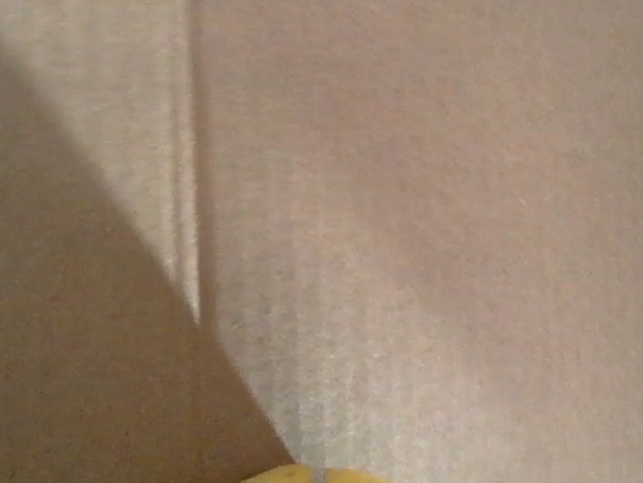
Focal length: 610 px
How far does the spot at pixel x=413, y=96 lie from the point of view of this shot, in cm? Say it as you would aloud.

Ten centimetres.

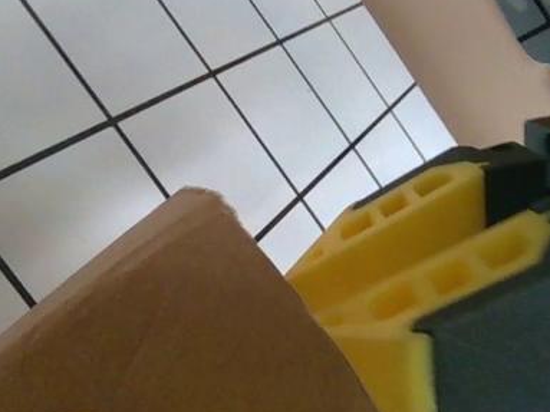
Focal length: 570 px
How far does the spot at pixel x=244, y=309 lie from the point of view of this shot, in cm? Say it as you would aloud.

Nine centimetres.

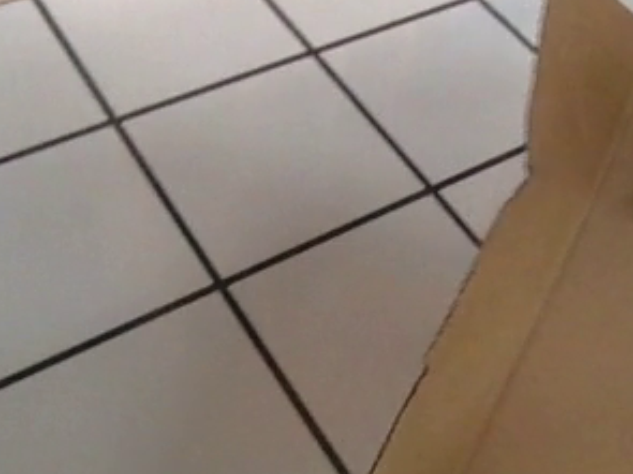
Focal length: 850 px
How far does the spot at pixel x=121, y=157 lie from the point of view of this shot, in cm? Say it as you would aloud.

Thirty-seven centimetres.

